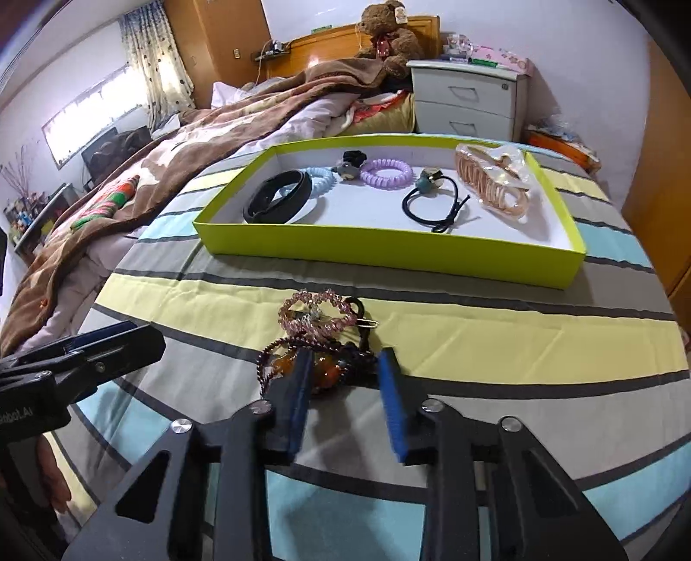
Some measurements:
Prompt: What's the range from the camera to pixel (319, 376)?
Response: approx. 11.7 cm

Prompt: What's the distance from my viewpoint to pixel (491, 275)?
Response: approx. 14.0 cm

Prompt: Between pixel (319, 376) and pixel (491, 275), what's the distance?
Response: approx. 11.2 cm

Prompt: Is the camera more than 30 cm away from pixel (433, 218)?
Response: no

